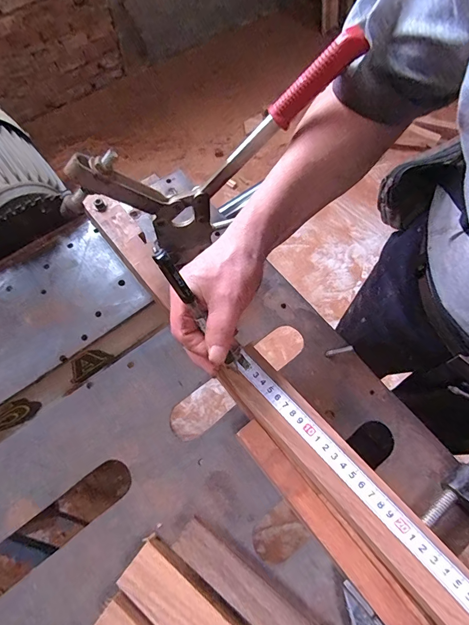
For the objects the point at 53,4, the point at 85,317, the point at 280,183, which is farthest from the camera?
the point at 53,4

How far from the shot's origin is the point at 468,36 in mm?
254

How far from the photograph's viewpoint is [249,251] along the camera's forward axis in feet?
1.054

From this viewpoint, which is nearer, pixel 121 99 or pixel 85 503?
pixel 85 503

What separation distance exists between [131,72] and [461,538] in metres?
2.076

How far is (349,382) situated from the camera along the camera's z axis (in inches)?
16.88

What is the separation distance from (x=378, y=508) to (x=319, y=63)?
14.78 inches

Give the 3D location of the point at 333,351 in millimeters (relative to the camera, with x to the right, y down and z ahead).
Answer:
(120, 48, 441)

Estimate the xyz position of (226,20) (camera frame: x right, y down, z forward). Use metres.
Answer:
(-0.039, -1.475, 1.830)

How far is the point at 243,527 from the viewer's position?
366 mm

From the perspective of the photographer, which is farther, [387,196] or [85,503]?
[387,196]

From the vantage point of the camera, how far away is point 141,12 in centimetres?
157.6

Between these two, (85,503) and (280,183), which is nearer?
(280,183)

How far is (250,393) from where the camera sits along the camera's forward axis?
1.138ft

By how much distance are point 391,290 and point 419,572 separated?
1.134 ft

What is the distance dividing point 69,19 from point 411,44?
1.672 meters

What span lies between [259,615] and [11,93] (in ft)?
6.379

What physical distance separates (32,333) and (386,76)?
0.468 metres

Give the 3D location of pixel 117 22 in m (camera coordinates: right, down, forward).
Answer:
(-0.505, -1.244, 1.556)

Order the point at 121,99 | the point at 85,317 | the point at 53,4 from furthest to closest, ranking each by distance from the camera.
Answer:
1. the point at 121,99
2. the point at 53,4
3. the point at 85,317

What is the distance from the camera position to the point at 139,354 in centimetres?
43.8

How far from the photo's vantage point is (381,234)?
145.2 centimetres

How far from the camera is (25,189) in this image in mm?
553
